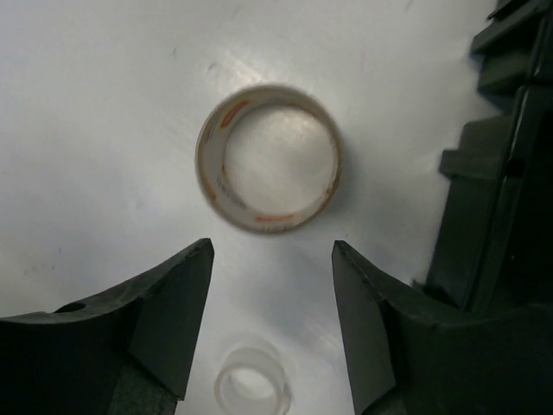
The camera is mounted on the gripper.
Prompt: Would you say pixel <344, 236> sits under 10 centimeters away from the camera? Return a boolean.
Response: False

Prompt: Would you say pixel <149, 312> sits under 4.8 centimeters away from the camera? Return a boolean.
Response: False

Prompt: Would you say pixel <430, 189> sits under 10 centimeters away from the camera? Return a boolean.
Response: False

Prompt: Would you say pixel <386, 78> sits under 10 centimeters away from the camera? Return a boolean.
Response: False

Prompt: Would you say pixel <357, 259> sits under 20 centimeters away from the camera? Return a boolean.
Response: True

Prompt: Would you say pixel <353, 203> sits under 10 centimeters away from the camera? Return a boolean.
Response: False

